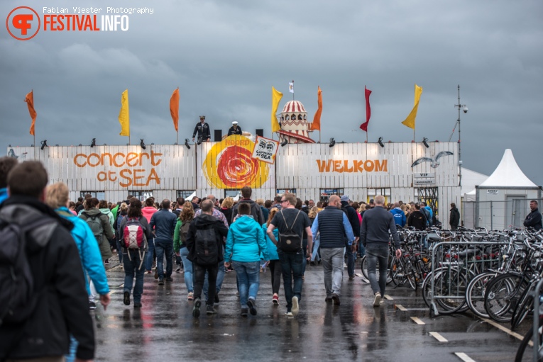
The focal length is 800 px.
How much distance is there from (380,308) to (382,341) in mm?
3373

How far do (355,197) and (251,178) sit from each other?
5.83 metres

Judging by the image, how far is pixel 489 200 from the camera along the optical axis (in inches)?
1286

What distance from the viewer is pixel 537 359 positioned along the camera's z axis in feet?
25.7

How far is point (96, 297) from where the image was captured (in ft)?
48.2

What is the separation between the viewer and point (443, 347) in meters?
10.0

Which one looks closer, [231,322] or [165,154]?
[231,322]

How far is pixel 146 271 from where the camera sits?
22047 millimetres

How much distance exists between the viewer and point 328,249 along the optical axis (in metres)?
14.6

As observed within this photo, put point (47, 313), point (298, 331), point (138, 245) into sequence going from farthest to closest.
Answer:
point (138, 245) → point (298, 331) → point (47, 313)

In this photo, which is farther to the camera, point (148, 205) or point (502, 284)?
point (148, 205)

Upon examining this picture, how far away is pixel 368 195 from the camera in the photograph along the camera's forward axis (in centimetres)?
4378

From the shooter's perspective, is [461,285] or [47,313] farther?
[461,285]

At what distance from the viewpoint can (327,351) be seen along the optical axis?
9.80 metres

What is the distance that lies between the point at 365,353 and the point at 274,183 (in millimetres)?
33765

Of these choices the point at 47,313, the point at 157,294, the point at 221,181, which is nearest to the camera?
the point at 47,313

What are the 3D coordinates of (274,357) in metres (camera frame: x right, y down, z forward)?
(0.03, 2.08, 9.36)

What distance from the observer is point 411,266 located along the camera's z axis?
16.9 m

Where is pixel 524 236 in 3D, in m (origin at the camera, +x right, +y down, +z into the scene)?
(3.94, 0.87, 12.41)

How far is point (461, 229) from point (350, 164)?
2765 centimetres

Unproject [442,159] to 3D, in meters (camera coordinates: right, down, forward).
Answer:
(9.38, -1.17, 43.69)

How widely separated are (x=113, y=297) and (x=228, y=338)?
562 centimetres

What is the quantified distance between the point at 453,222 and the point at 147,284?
61.9ft
